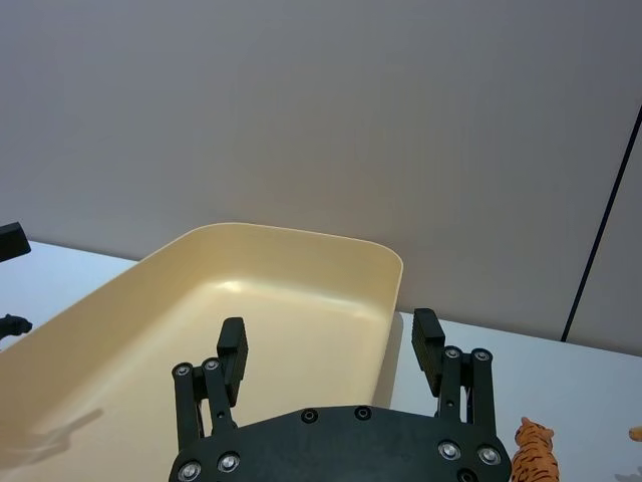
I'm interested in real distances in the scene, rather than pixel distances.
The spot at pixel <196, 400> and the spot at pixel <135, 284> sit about 27.3 cm from each other.
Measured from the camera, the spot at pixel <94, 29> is 41.7 cm away.
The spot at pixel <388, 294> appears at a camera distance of 41.1 cm.
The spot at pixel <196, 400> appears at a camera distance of 14.2 cm.
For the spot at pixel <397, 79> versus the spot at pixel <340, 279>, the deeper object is the spot at pixel <340, 279>.
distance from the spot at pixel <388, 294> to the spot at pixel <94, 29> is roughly 42.0 cm
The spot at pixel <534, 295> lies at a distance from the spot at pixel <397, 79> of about 24.9 cm.
